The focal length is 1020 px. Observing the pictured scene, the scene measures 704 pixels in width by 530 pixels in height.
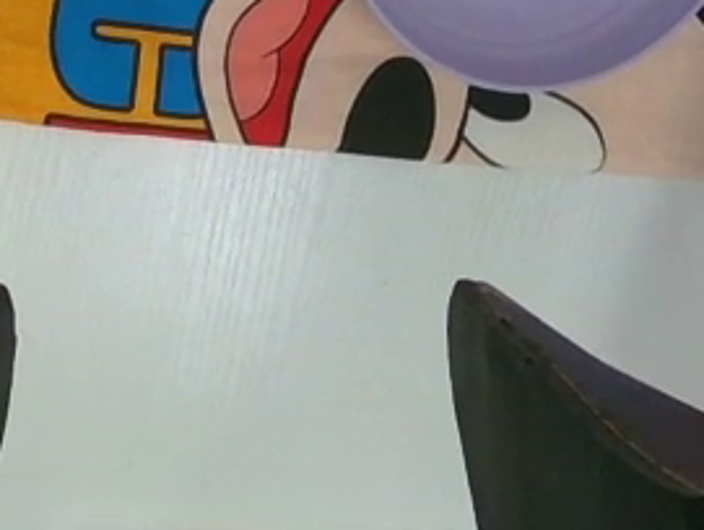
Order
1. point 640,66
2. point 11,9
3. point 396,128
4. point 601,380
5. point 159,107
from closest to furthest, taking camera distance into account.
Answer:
point 601,380, point 11,9, point 159,107, point 396,128, point 640,66

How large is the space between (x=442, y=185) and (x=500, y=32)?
69 millimetres

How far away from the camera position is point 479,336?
0.136 meters

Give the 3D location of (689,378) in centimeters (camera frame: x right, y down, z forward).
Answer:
(17.0, 5.6, 54.8)

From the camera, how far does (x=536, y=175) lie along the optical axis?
1.507 feet

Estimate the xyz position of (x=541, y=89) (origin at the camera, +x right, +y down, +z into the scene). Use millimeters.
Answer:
(75, -71, 414)

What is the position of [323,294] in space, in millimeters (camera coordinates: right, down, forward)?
(-13, 12, 438)

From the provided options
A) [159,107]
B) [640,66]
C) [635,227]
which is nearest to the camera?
[159,107]

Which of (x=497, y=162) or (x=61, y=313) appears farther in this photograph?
(x=497, y=162)

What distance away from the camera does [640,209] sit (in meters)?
0.491

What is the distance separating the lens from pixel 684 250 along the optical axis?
51.2cm

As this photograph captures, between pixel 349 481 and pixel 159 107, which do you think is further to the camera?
pixel 349 481

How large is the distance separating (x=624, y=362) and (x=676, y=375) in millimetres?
36

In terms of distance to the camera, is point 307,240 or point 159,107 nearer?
point 159,107

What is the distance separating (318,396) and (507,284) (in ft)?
0.330

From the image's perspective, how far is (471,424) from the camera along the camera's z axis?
14.1cm

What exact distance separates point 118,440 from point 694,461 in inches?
14.32

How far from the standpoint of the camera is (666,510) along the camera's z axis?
0.260 ft

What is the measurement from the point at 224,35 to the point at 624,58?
0.167 meters

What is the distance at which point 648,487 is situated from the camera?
3.26 inches

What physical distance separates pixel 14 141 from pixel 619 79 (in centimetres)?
26.1

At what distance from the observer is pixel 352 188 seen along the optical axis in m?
0.424

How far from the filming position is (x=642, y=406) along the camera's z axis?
0.334ft
